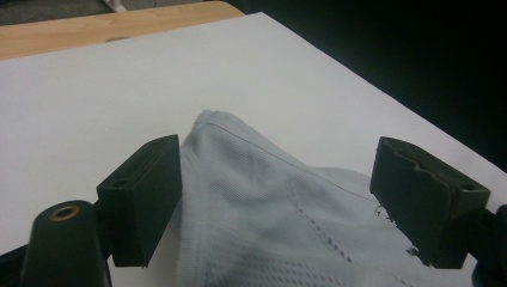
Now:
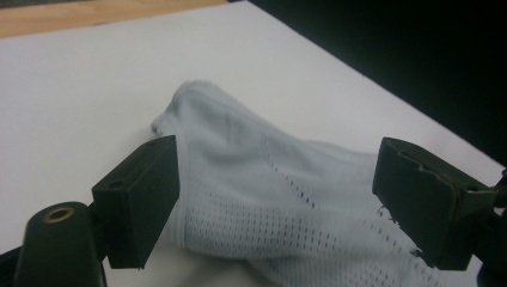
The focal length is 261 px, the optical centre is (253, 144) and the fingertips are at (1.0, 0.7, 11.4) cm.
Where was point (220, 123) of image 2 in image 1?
[242, 161]
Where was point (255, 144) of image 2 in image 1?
[279, 184]
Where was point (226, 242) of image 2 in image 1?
out of view
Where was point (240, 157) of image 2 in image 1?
[263, 199]
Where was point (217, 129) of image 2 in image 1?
[238, 168]
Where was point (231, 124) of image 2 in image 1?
[254, 163]
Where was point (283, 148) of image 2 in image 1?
[309, 187]
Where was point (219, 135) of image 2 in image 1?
[241, 175]
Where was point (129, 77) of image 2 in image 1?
[145, 98]
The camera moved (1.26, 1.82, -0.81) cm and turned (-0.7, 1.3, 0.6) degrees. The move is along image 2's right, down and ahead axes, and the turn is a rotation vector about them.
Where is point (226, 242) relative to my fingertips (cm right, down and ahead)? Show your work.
In image 1: out of view, so can't triangulate
Depth ≈ 15.1 cm
Right of the camera = (x - centre x) · depth / focal length = (226 - 253) · 15.1 / 261 = -1.6 cm
Down from the camera = (y - centre y) · depth / focal length = (242 - 144) · 15.1 / 261 = 5.7 cm
From the fingertips = (right, down, depth) - fingertips = (-1.6, 5.7, 15.1) - (1.0, 0.7, 11.4) = (-2.6, 5.0, 3.7) cm
Between the fingers? no
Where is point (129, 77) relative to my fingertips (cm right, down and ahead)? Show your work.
In image 1: (145, 98)
Lens distortion: small, but the point shifts too little to triangulate reliably
Depth ≈ 26.2 cm
Right of the camera = (x - centre x) · depth / focal length = (129 - 253) · 26.2 / 261 = -12.4 cm
Down from the camera = (y - centre y) · depth / focal length = (77 - 144) · 26.2 / 261 = -6.7 cm
From the fingertips = (right, down, depth) - fingertips = (-12.4, -6.7, 26.2) - (1.0, 0.7, 11.4) = (-13.4, -7.4, 14.8) cm
Between the fingers? no
